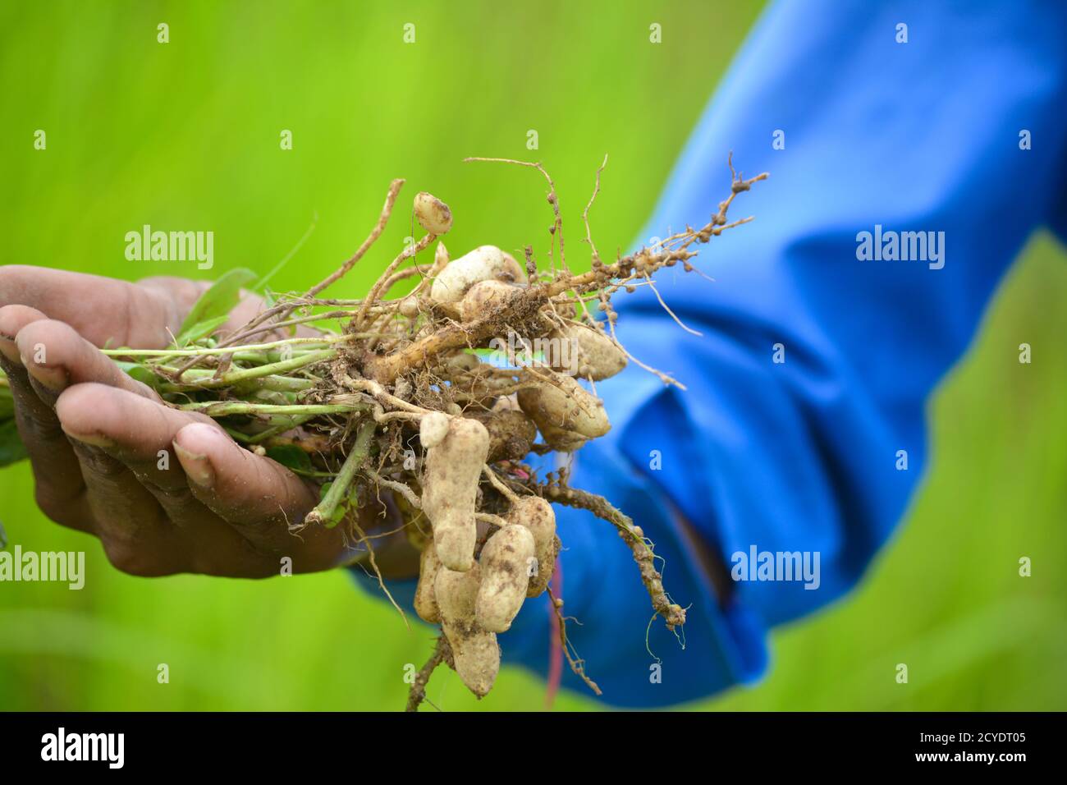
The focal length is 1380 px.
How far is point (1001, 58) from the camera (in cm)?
53.1
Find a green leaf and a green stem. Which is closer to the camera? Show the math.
Green leaf: at (219, 298), depth ≈ 41.1 cm
Green stem: at (238, 348), depth ≈ 37.3 cm
Depths: 37.3 < 41.1
Closer: green stem
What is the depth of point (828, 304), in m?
0.518
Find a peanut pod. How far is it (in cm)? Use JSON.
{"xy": [455, 490], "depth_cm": 33.0}
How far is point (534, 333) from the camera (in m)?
0.364
